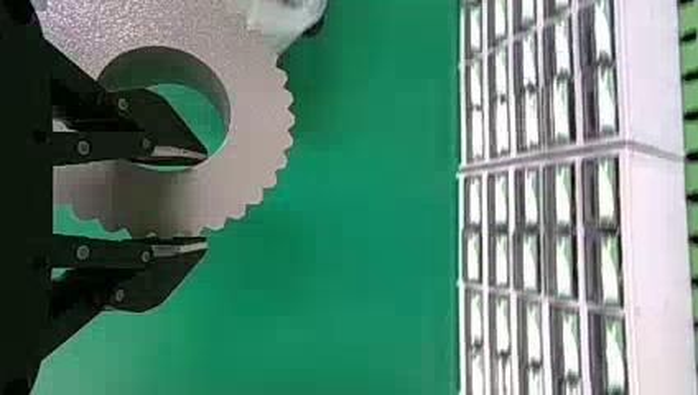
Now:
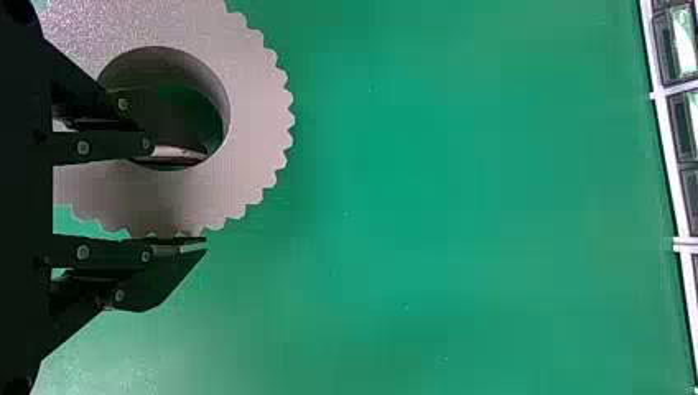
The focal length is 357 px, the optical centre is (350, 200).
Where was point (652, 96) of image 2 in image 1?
[457, 284]
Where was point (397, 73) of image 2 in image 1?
[243, 265]
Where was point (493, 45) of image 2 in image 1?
[328, 245]
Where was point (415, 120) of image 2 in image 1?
[250, 300]
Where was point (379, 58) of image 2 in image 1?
[231, 254]
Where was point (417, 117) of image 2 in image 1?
[251, 297]
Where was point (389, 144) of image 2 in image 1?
[224, 316]
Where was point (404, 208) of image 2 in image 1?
[224, 364]
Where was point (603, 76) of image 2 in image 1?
[418, 268]
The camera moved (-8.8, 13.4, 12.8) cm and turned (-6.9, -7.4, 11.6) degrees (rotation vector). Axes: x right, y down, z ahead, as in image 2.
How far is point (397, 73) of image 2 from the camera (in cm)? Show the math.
Match in image 1: (243, 265)
Lens distortion: small
Without the rotation = (243, 265) rotated by (6.9, 7.4, -11.6) degrees = (303, 235)
Shift in y = 235 - 73 = 162 px
Pixels from centre = 235 - 200 = 35 px
Depth = (focal length * move down - pixels from centre * move ahead) / shift = (357 * 13.4 - 35 * 12.8) / 162 = (4783.8 - 448) / 162 = 4335.8 / 162 = 26.8 cm
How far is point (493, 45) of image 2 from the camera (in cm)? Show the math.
Match in image 1: (328, 245)
Lens distortion: small
Without the rotation = (328, 245) rotated by (6.9, 7.4, -11.6) degrees = (379, 201)
Shift in y = 201 - 45 = 156 px
Pixels from centre = 201 - 200 = 1 px
Depth = (focal length * move down - pixels from centre * move ahead) / shift = (357 * 13.4 - 1 * 12.8) / 156 = (4783.8 - 12.8) / 156 = 4771 / 156 = 30.6 cm
